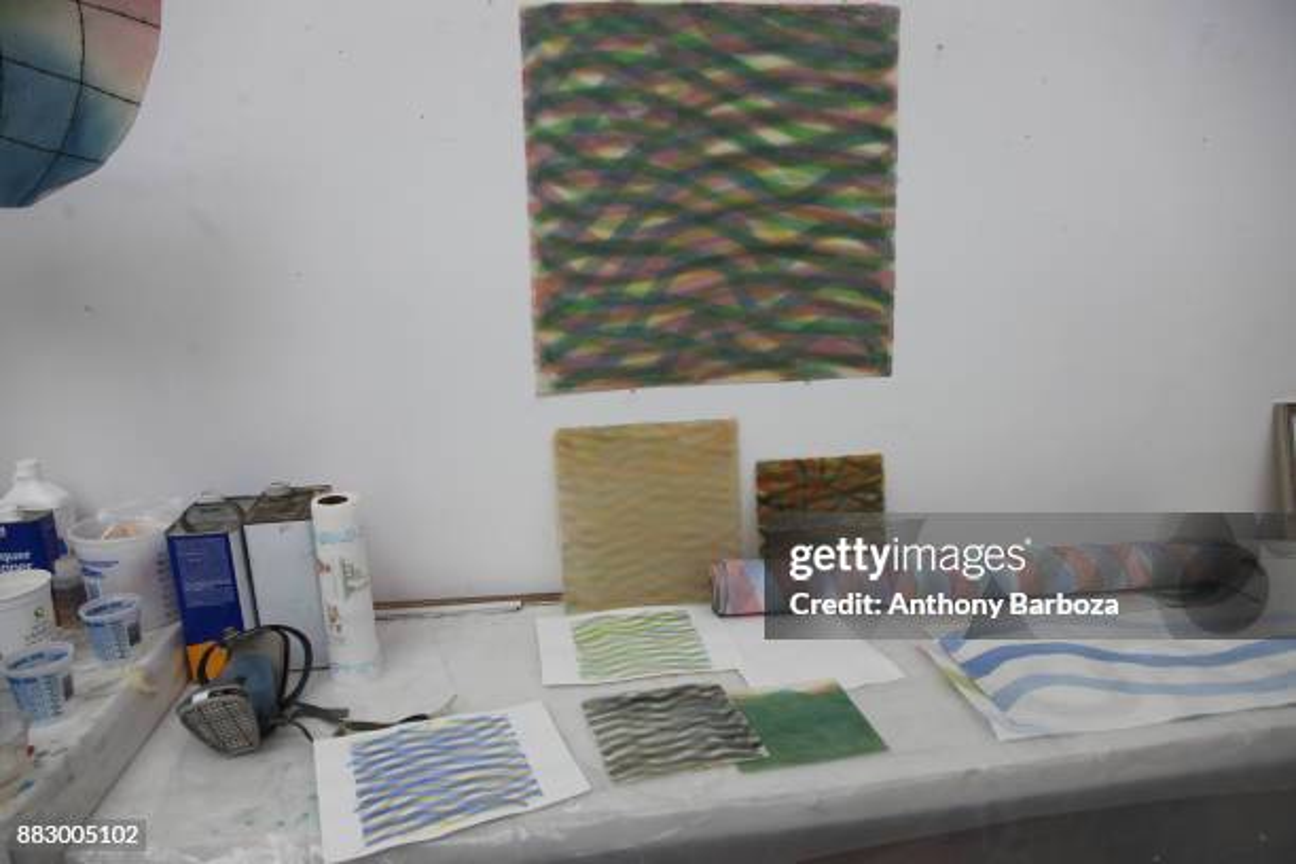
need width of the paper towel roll About 0.2 ft.
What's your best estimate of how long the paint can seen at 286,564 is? around 0.9 ft
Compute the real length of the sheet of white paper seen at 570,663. I'd put the sheet of white paper seen at 570,663 at 1.0 ft.
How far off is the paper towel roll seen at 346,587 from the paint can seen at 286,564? Estimated: 0.3 ft.
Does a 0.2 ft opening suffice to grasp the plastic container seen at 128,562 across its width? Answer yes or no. no
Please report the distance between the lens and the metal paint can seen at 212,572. That's 5.2 ft.
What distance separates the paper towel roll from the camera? Close to 5.2 ft.
